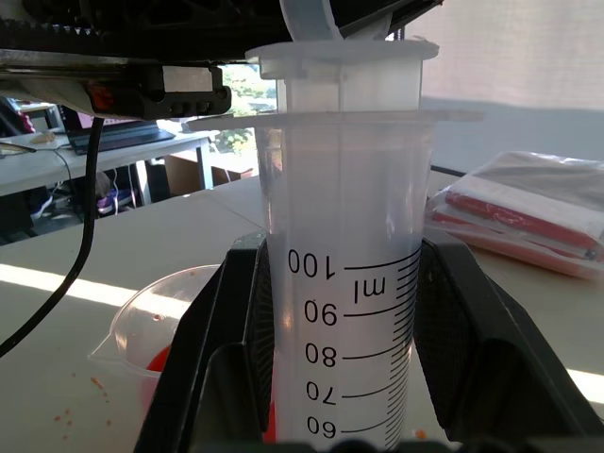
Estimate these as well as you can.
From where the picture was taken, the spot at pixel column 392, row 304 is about 8 cm away.
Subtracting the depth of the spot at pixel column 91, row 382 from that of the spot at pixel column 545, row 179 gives 19 cm.
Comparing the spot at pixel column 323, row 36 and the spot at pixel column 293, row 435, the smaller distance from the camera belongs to the spot at pixel column 323, row 36.
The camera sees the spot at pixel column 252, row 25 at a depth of 7 cm.
